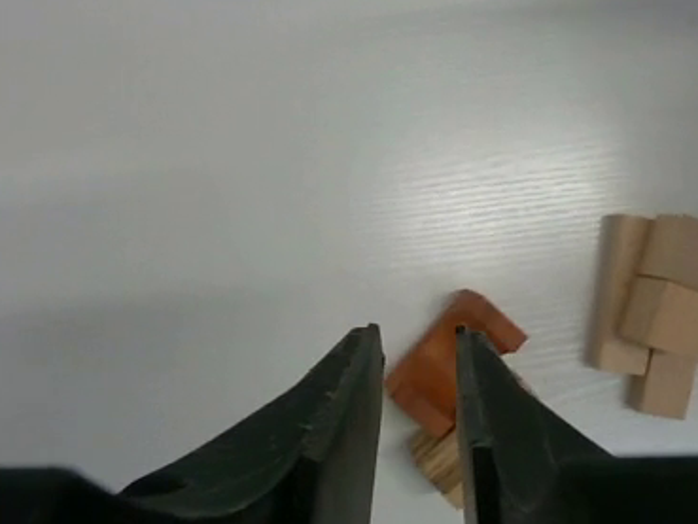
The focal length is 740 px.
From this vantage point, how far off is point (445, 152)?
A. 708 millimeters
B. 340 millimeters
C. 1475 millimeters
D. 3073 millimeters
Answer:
B.
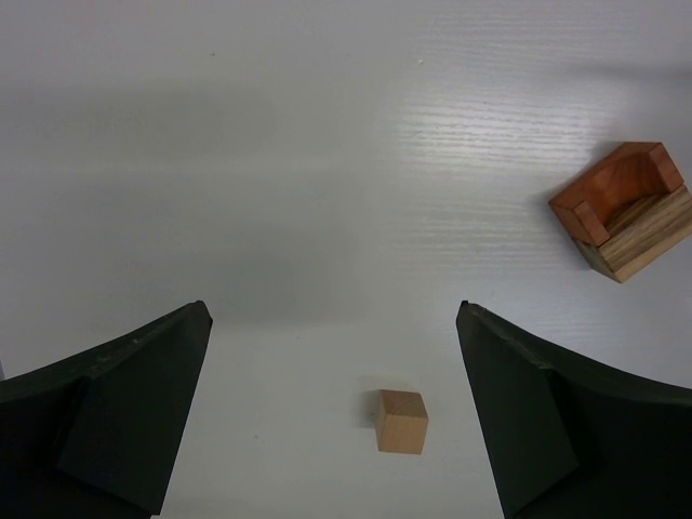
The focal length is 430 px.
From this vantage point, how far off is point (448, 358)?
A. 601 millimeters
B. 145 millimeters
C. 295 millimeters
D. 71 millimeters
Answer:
C.
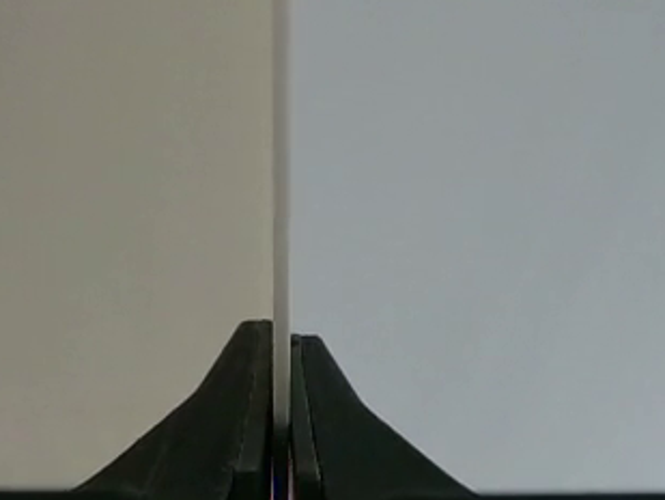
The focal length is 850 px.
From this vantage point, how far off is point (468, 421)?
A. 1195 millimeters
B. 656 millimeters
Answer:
B.
